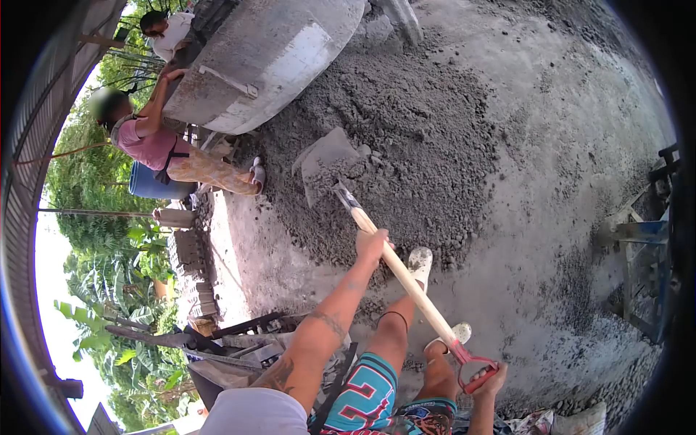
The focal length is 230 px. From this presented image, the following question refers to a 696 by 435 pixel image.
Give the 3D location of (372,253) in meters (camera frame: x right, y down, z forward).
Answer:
(0.067, 0.071, 0.555)

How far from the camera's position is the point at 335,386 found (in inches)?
18.52

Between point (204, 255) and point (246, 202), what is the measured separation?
4.273ft

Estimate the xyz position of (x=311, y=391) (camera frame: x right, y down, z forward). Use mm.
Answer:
(-49, 245, 261)

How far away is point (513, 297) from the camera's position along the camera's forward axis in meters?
0.90

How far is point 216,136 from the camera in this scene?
1.41 m

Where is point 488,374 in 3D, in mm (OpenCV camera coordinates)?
(383, 401, 409)

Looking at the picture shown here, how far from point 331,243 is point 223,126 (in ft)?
2.97

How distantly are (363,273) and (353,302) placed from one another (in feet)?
0.26

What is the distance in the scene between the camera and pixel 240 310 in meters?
2.13

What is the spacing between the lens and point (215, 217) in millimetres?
2457

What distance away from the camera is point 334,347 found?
0.40 m

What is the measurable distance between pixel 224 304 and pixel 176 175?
1.82 m

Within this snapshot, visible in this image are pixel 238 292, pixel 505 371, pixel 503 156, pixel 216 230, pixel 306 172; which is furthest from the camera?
pixel 216 230

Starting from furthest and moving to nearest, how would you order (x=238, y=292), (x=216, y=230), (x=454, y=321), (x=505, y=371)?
(x=216, y=230), (x=238, y=292), (x=454, y=321), (x=505, y=371)

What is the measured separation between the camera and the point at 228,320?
2.31m

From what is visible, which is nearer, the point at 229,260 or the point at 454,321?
the point at 454,321

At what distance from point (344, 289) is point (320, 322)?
96mm

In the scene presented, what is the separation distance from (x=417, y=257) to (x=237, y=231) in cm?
181.1

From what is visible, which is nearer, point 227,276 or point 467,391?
point 467,391

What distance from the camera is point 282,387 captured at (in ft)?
0.76

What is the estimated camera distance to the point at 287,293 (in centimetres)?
170.1

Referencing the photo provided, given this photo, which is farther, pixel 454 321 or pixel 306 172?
pixel 454 321
